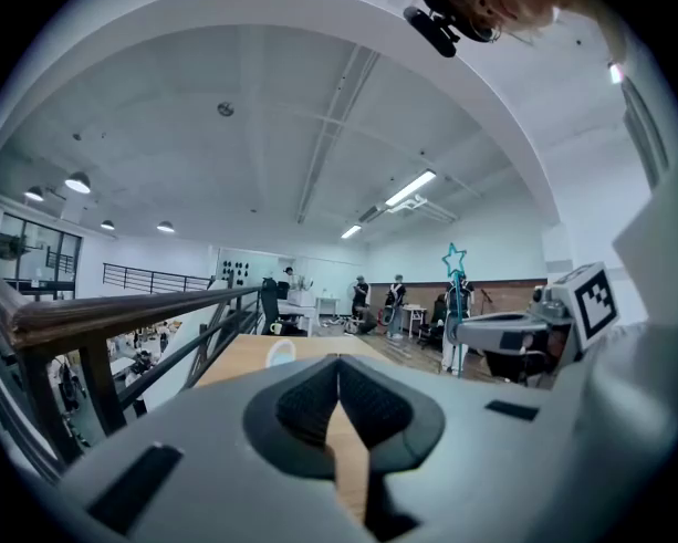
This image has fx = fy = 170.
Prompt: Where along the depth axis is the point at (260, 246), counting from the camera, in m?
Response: 5.047m

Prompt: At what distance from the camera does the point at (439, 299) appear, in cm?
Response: 344.0cm

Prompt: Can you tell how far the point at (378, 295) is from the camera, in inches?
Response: 224.1in

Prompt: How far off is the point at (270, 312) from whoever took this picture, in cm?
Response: 201.9cm

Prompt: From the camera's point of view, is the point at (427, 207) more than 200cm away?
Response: yep

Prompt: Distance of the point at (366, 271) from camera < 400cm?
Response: nope

